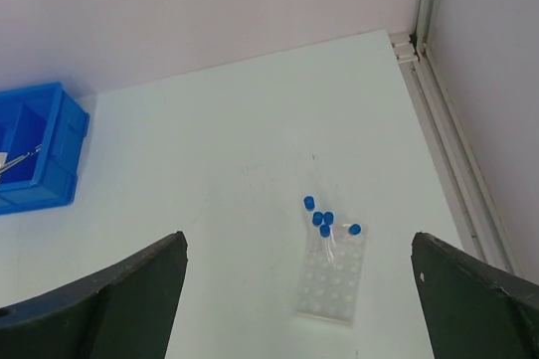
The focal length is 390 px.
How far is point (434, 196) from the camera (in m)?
0.545
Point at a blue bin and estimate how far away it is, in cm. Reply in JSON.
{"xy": [22, 119], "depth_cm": 67.0}
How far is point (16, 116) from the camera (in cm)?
69.8
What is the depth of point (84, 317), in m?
0.079
